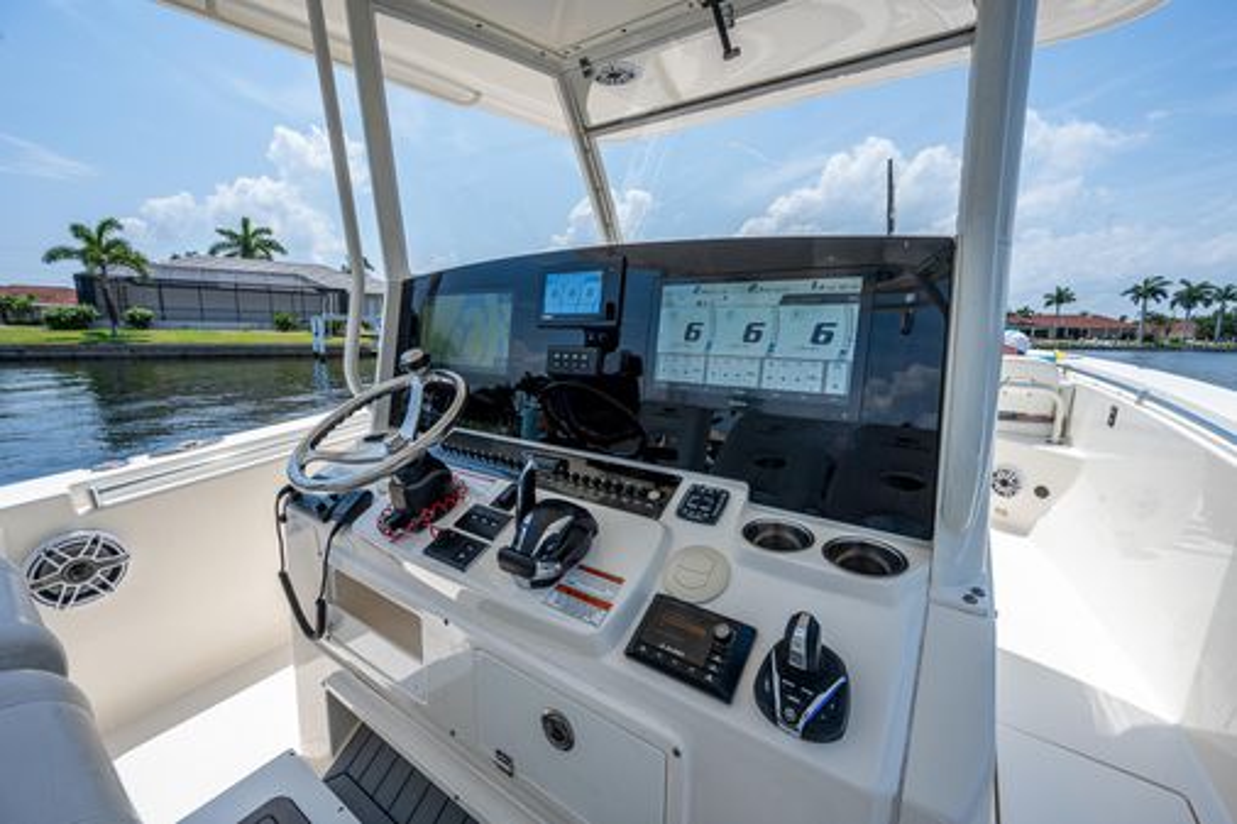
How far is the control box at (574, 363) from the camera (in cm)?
113.9
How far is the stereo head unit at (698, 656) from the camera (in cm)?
67.1
